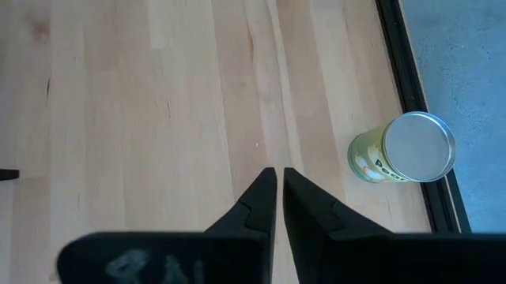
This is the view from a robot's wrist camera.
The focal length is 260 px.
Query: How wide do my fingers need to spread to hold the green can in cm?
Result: Measured across, the green can comes to 6.5 centimeters.
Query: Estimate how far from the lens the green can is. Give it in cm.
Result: The image puts the green can at a depth of 24.3 centimeters.
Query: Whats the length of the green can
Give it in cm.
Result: Judging from the image, the green can is about 11.1 centimeters long.
